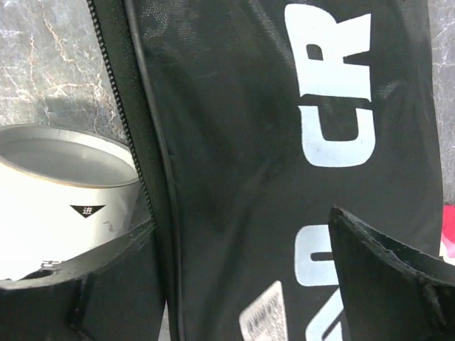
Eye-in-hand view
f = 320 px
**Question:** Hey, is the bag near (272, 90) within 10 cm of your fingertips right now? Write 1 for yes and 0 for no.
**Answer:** 1

